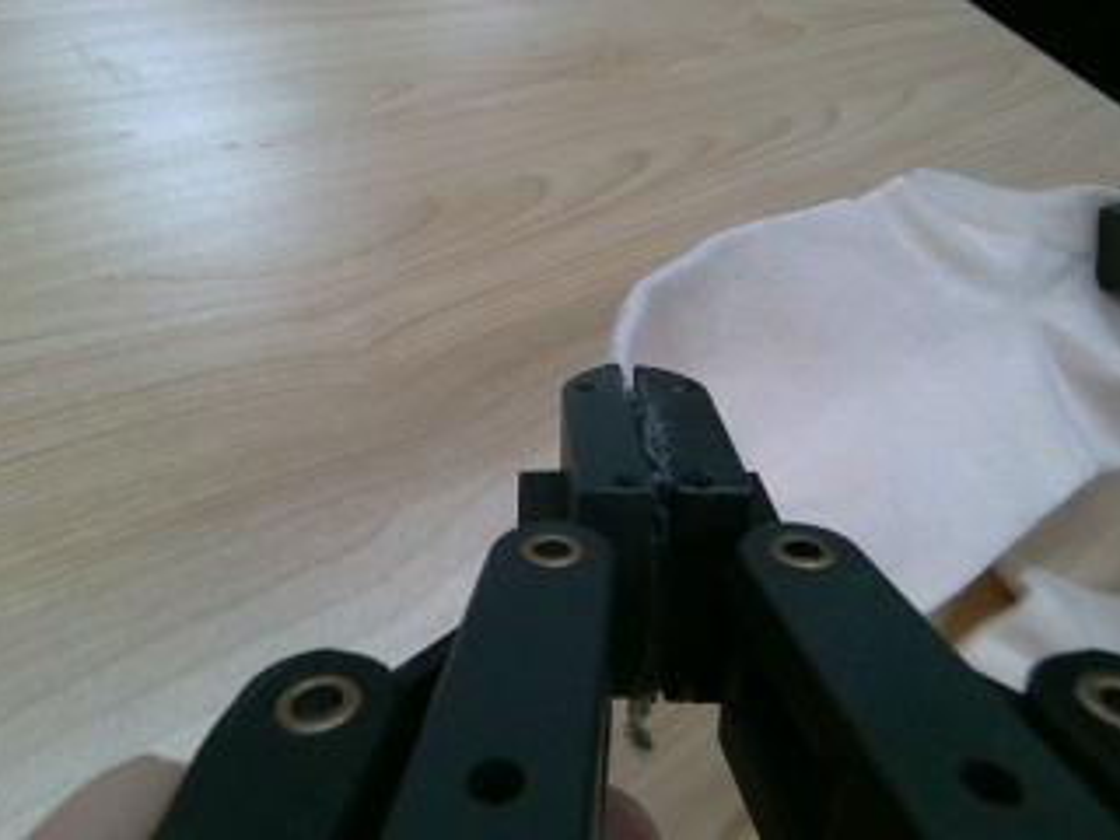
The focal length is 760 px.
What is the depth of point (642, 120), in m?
0.302
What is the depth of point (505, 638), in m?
0.063
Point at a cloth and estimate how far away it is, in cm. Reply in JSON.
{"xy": [932, 376], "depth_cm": 17.3}
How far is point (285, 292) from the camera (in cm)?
20.5
